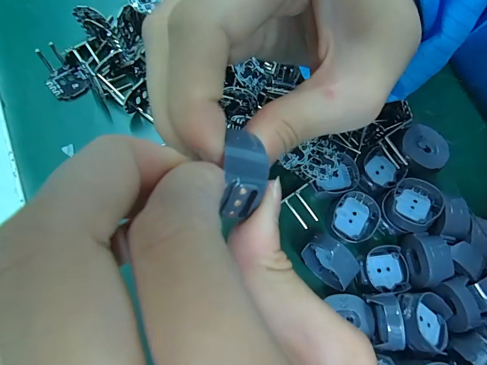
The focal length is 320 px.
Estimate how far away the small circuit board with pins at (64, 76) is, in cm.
19.2
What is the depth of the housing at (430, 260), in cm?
16.8
